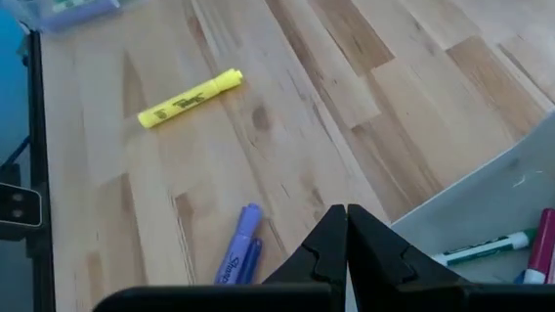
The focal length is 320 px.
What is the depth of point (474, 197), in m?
0.253
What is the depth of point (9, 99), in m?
0.418
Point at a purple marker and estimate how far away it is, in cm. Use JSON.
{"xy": [250, 217], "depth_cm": 27.6}
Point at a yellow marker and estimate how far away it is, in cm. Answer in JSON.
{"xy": [181, 103], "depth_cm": 34.2}
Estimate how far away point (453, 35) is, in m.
0.322
